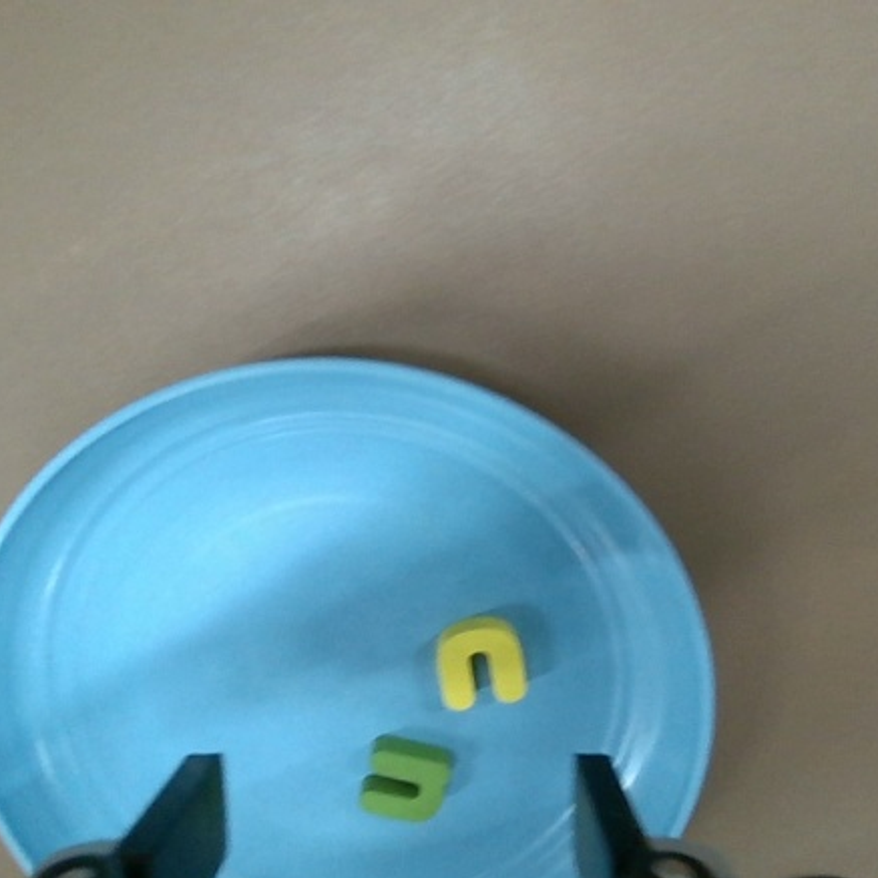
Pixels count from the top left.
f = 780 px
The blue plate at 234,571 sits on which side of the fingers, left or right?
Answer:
left
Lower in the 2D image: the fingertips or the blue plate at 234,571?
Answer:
the fingertips
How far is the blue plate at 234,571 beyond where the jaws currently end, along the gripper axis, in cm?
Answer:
5.2
